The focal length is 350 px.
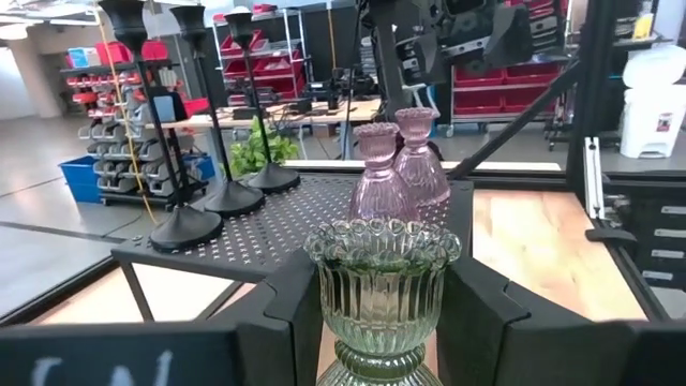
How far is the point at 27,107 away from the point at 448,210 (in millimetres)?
6140

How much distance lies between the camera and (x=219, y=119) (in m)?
2.409

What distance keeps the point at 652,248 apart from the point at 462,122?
374.2cm

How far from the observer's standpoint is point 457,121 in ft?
13.677

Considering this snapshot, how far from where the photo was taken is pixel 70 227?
2.880 metres

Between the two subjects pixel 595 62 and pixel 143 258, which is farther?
pixel 595 62

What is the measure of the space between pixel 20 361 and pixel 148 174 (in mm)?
3324

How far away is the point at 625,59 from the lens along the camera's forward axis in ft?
10.362

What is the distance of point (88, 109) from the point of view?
298.4 centimetres

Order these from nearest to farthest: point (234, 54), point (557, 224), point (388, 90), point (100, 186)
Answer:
point (557, 224), point (388, 90), point (100, 186), point (234, 54)

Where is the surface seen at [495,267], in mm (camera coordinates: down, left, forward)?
(96, -203, 469)

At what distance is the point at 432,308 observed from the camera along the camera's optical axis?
81 millimetres

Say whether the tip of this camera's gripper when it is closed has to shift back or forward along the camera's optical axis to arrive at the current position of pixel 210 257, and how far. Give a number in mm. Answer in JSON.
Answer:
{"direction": "forward", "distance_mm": 187}

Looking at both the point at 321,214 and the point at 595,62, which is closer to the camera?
the point at 321,214

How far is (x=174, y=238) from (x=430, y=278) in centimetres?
29.8

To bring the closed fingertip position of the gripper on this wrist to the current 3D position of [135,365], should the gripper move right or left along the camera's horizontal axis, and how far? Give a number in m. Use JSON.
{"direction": "left", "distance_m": 0.032}

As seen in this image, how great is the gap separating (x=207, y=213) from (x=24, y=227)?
373.1 centimetres

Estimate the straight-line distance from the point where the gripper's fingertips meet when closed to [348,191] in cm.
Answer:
30.2

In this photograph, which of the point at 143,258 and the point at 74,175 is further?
the point at 74,175

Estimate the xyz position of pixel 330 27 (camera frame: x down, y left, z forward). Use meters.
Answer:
(-2.334, 0.209, 4.777)

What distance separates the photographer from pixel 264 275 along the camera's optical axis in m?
0.269

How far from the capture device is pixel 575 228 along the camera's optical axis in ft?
1.770

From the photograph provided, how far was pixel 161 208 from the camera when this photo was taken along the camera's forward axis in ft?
10.046

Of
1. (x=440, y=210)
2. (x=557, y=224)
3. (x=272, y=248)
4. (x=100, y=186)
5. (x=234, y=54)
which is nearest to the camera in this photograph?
(x=272, y=248)

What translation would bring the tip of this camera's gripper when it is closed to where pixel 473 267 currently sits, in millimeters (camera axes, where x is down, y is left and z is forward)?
(-2, -20, -28)

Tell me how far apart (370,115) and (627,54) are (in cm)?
277.0

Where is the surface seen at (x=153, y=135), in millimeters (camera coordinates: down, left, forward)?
(-500, 1581, 2841)
